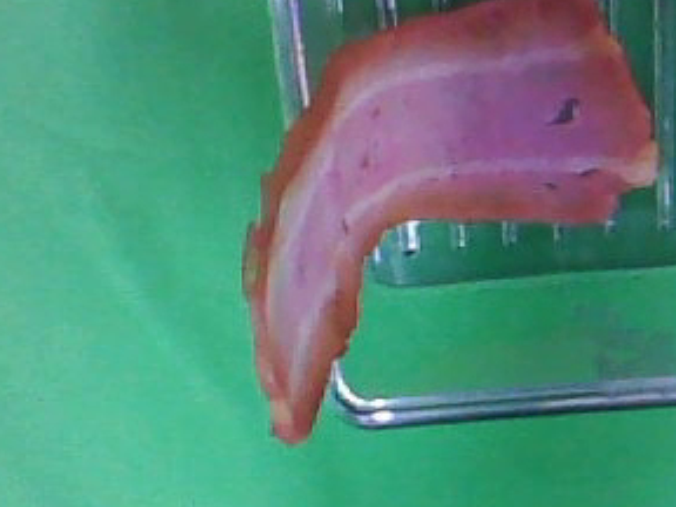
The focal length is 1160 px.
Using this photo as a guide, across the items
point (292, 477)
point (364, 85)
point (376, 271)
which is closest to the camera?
point (364, 85)

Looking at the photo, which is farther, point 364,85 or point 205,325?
point 205,325

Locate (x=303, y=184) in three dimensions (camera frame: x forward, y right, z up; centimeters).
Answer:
(17.8, -0.5, 1.1)

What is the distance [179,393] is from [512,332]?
0.077m

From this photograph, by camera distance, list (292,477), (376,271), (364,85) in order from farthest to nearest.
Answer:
(292,477)
(376,271)
(364,85)

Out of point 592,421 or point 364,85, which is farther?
point 592,421

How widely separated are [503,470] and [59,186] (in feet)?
0.392

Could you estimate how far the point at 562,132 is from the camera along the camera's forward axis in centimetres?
23.6

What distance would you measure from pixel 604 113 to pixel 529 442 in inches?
3.15

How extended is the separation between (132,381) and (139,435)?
14 millimetres

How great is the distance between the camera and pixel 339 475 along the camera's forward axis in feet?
0.893

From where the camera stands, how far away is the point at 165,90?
0.243 metres

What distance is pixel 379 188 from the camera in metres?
0.230

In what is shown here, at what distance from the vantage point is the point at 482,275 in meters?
0.252

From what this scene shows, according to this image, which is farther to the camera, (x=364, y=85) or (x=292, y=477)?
(x=292, y=477)

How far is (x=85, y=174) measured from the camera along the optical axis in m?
0.250

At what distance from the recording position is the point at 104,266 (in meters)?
0.257

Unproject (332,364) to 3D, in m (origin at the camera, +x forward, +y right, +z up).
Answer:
(0.190, -0.001, -0.018)

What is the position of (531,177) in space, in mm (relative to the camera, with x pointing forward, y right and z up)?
(240, 40, 16)

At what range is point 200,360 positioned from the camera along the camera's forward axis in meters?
0.263

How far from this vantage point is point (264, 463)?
0.891ft

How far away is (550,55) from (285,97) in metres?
0.055
